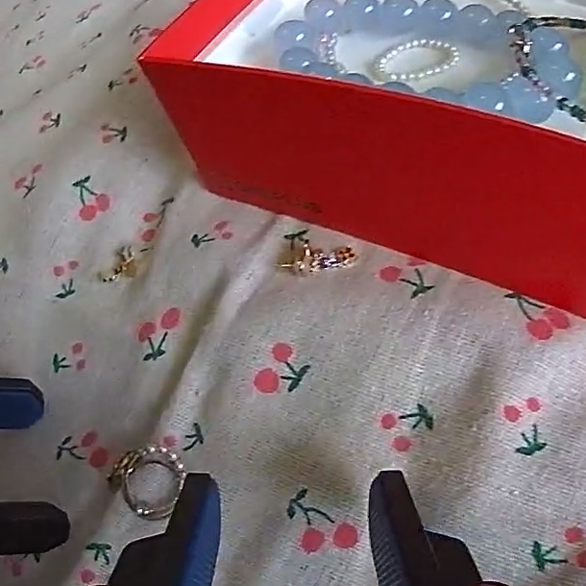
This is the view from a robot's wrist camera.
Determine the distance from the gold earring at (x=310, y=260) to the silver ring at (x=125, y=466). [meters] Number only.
0.078

